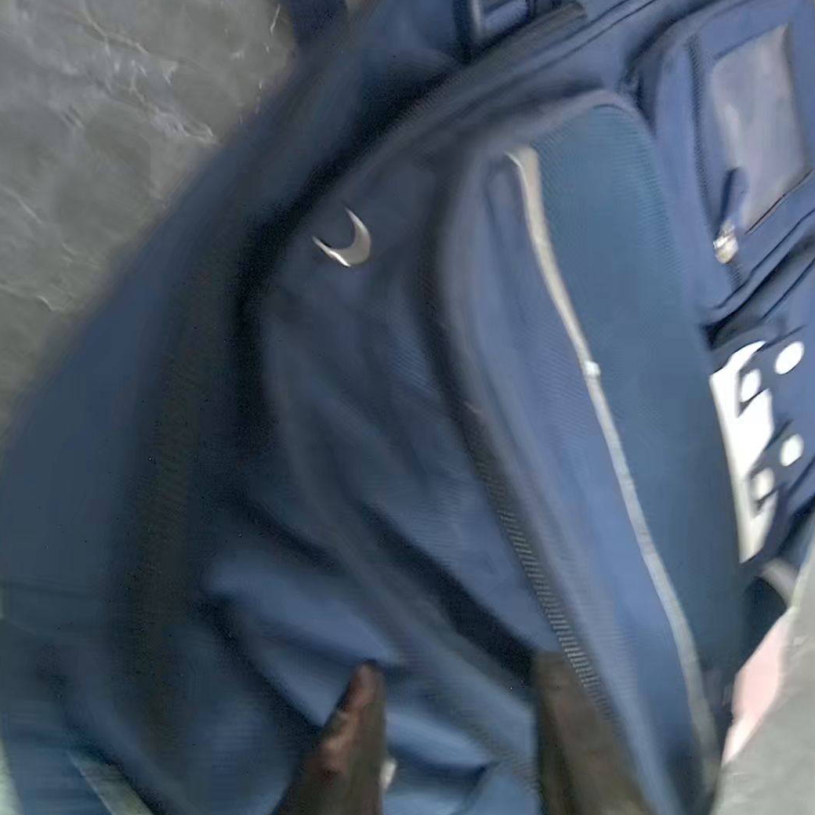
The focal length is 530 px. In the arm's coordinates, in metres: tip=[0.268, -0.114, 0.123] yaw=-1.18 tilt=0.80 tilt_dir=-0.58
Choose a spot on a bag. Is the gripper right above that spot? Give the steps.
Bag: at (590, 177)
Spot straight below the gripper: (244, 544)
Error right in the picture ≈ 0.080 m
Error up in the picture ≈ 0.111 m
Picture right, in the arm's axes = (cos(yaw), sin(yaw)) = (cos(-1.18), sin(-1.18)) = (0.381, -0.925)
Picture up, in the arm's axes = (-sin(yaw), cos(yaw)) = (0.925, 0.381)
Move = error right * picture right + error up * picture up = 0.080 * (0.381, -0.925) + 0.111 * (0.925, 0.381) = (0.133, -0.032) m
New position = tip + move = (0.268, -0.114) + (0.133, -0.032) = (0.401, -0.146) m
Length of the move = sqrt(0.133^2 + (-0.032)^2) = 0.137 m
Lined up (within 0.02 m)? 0.137 >= 0.02, so no
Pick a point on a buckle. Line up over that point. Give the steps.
Buckle: at (512, 4)
Spot straight below the gripper: (244, 544)
Error right in the picture ≈ 0.077 m
Error up in the picture ≈ 0.173 m
Picture right, in the arm's axes = (cos(yaw), sin(yaw)) = (cos(-1.18), sin(-1.18)) = (0.381, -0.925)
Picture up, in the arm's axes = (-sin(yaw), cos(yaw)) = (0.925, 0.381)
Move = error right * picture right + error up * picture up = 0.077 * (0.381, -0.925) + 0.173 * (0.925, 0.381) = (0.189, -0.005) m
New position = tip + move = (0.268, -0.114) + (0.189, -0.005) = (0.457, -0.119) m
Length of the move = sqrt(0.189^2 + (-0.005)^2) = 0.189 m
Lined up before moving (within 0.02 m)? 0.189 >= 0.02, so no
